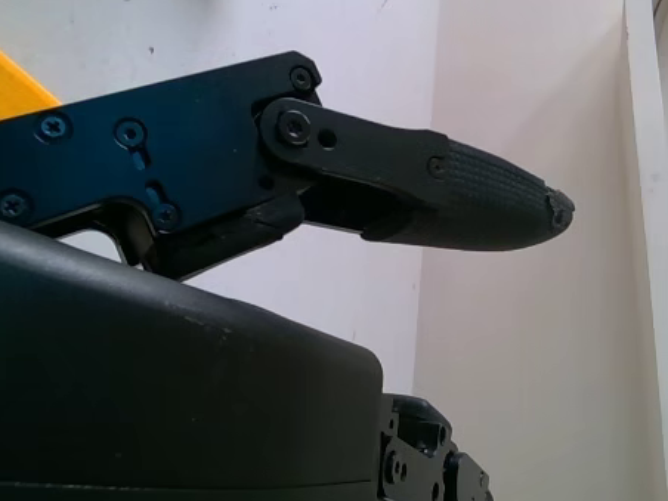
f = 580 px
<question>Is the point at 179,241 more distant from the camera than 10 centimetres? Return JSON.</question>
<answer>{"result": false}</answer>
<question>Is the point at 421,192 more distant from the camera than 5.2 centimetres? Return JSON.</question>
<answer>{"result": true}</answer>
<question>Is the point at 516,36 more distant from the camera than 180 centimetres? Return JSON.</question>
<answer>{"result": false}</answer>
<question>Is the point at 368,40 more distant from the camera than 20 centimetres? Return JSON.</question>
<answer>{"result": true}</answer>
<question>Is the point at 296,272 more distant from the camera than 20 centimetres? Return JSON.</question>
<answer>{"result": true}</answer>
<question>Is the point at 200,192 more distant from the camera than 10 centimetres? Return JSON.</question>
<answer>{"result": false}</answer>
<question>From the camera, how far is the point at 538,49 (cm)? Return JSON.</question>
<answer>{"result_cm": 76.4}</answer>
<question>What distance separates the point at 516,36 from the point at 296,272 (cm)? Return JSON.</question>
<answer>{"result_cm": 54.3}</answer>
